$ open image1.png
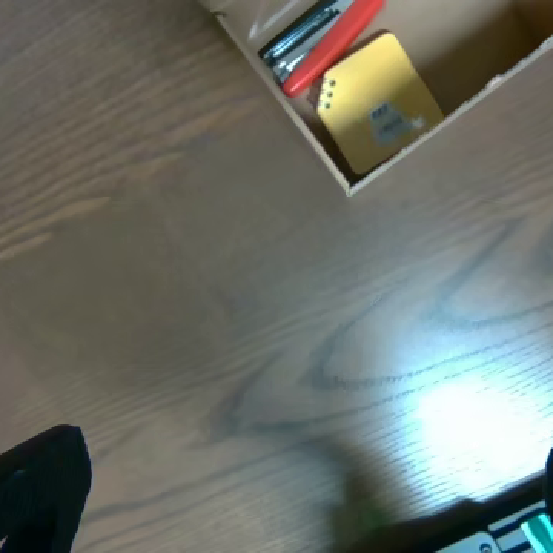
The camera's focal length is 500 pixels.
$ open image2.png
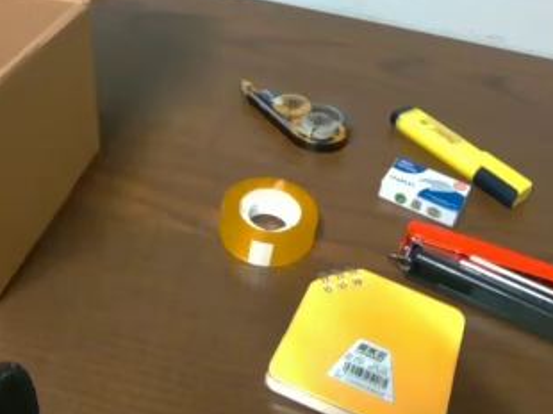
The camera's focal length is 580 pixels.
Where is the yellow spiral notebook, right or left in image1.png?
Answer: right
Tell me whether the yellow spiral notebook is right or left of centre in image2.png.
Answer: right
